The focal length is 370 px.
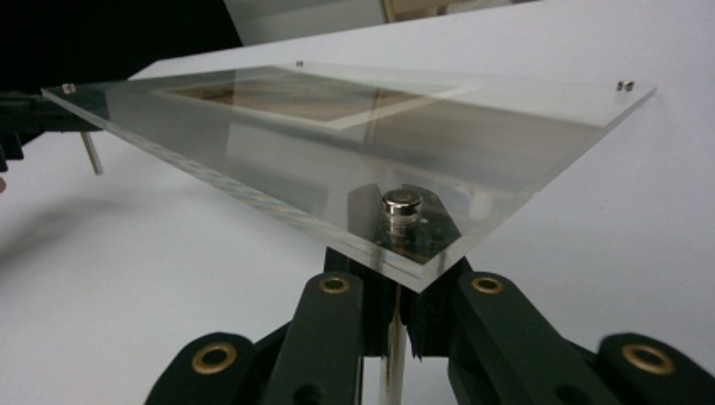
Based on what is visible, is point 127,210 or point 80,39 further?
point 80,39

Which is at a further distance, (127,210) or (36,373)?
(127,210)

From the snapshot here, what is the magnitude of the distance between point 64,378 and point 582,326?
240 mm

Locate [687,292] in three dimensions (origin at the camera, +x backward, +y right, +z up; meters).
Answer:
(-0.132, 0.120, -0.033)

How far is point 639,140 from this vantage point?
194mm

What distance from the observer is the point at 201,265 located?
0.719ft

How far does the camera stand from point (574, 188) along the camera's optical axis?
0.18 meters

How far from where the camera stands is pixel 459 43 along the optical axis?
35.1cm

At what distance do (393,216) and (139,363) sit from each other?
16.6 centimetres

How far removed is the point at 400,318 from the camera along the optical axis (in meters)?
0.09

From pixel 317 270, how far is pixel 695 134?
0.21 meters

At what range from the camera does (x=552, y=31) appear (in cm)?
31.6

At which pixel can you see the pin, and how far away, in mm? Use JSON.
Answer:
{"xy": [402, 206], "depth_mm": 83}

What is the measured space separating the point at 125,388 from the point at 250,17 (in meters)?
1.68

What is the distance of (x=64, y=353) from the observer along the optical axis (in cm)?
19.7

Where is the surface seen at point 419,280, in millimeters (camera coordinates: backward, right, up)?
(-67, 11, -14)

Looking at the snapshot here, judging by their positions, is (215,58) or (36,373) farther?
(215,58)

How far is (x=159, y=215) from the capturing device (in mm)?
275
